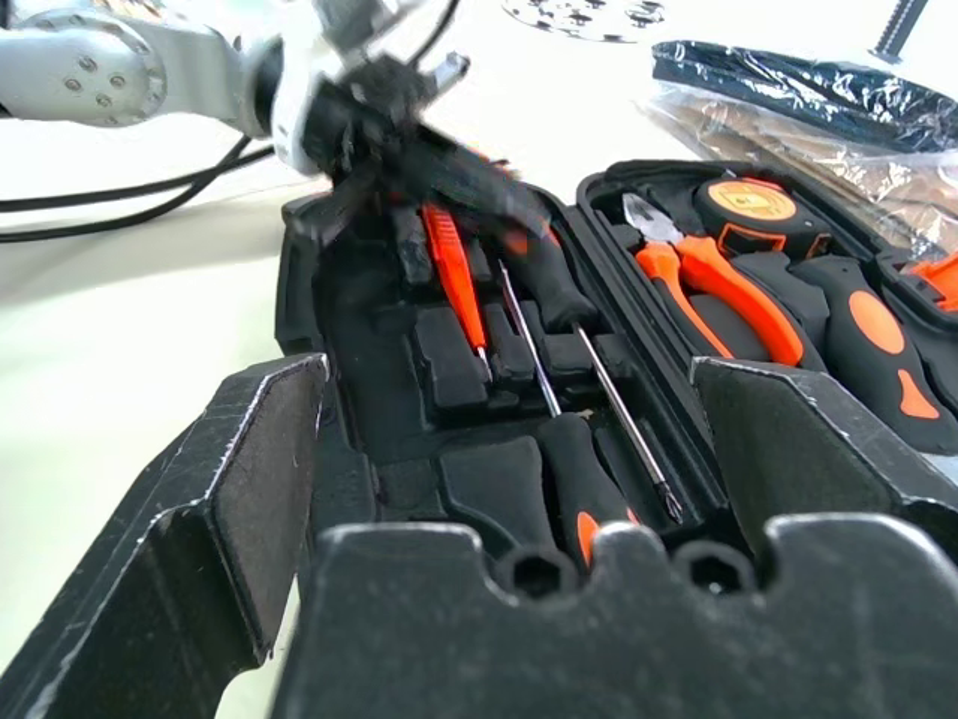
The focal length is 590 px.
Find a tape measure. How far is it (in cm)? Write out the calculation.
Location: (749, 202)
Endpoints: (700, 215), (823, 220)
Apparent span = √((823 - 700)² + (220 - 215)²) = 123 px
Actual span ≈ 6.1 cm
Depth = focal length × actual span / apparent span = 590 × 6.1 / 123 = 29.3 cm
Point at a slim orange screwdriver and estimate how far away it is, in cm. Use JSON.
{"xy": [452, 279], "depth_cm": 25.9}
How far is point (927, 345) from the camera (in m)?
0.25
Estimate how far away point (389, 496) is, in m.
0.19
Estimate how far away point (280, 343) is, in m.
0.22
